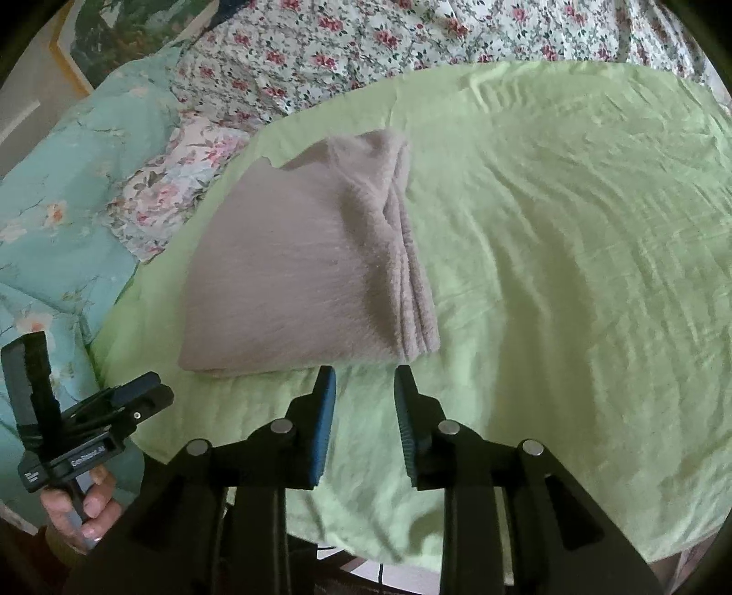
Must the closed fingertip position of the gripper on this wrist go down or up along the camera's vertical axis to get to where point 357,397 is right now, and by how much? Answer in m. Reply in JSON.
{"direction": "down", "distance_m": 0.026}

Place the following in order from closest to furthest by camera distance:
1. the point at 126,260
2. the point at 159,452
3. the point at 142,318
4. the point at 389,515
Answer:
the point at 389,515, the point at 159,452, the point at 142,318, the point at 126,260

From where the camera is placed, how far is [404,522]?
129 millimetres

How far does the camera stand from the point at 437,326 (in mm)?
184

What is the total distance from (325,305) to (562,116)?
0.376 meters

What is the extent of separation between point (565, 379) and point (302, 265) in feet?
0.627

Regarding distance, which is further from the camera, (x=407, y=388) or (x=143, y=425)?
(x=143, y=425)

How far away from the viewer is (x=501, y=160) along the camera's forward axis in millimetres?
253

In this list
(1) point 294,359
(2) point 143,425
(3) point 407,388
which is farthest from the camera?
(2) point 143,425

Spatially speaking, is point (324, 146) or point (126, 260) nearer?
point (324, 146)

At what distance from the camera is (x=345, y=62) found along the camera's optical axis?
0.444 meters

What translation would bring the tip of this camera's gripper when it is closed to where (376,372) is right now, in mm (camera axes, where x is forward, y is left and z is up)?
(52, -8, -9)

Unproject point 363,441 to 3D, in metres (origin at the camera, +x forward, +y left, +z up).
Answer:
(0.162, -0.001, -0.087)

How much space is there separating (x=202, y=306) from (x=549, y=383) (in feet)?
0.905

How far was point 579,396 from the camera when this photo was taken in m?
0.115

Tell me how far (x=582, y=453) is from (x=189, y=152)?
828mm

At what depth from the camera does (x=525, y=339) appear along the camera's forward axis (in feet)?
0.506

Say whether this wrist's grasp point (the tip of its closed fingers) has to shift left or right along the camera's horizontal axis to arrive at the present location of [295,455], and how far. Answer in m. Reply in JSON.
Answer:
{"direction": "left", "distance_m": 0.020}

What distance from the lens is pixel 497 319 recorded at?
17.3 cm

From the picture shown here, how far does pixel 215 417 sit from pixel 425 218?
266mm

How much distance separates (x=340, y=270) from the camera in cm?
19.1

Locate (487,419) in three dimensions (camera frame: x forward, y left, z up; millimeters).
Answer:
(142, -72, -68)

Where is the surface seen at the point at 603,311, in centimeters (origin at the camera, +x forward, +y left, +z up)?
(12.5, -14.5, -0.5)

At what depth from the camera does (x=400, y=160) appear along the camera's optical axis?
0.270 m

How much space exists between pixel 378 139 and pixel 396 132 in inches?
1.01

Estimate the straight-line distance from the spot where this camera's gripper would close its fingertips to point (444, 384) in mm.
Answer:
60

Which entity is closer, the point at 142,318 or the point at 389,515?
the point at 389,515
